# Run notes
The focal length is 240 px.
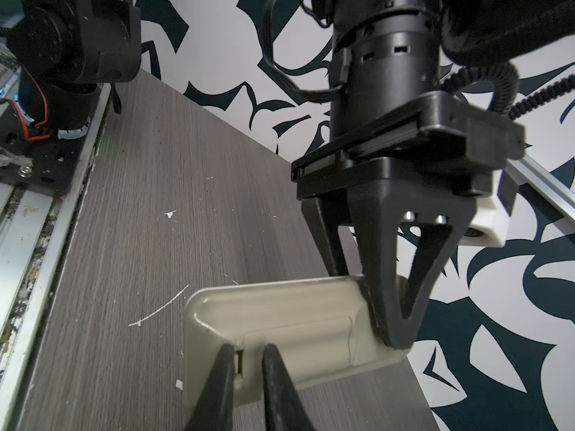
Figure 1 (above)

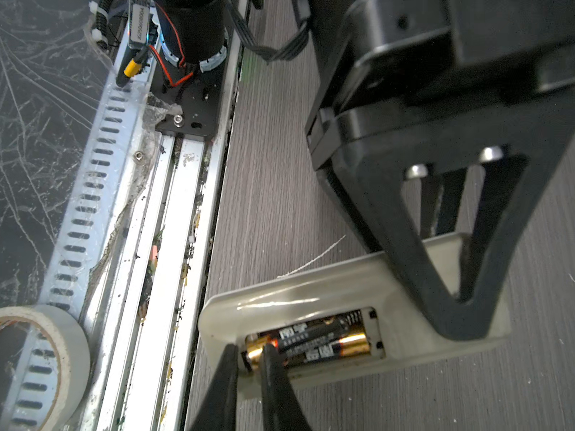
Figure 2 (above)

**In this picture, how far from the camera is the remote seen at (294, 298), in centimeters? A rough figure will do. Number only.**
10

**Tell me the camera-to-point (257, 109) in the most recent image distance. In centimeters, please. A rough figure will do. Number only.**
26

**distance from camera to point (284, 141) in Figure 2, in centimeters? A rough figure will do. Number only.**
26

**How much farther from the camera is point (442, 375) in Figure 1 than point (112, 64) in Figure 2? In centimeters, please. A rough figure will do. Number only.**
38

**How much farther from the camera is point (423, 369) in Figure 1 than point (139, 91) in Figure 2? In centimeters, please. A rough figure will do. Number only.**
41

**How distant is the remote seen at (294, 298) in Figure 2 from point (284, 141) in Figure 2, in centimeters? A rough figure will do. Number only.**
20

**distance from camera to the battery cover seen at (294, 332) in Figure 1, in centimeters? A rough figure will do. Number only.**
10

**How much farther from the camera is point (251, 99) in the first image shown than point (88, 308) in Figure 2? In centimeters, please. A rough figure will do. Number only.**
48

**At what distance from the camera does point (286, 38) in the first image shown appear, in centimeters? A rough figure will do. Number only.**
57

